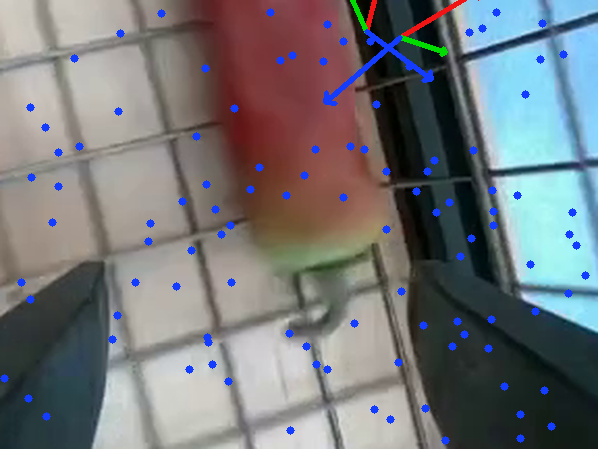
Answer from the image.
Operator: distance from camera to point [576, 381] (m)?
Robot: About 0.074 m.
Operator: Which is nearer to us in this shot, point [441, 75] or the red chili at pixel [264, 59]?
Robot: The red chili at pixel [264, 59].
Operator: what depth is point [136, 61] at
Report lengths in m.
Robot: About 0.178 m.
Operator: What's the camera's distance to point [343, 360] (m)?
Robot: About 0.201 m.
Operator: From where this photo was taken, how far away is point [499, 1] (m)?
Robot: About 0.192 m.
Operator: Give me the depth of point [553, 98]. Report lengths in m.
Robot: About 0.200 m.
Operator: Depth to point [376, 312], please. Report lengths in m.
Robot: About 0.204 m.
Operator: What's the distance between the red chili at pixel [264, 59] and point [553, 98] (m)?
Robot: About 0.088 m.
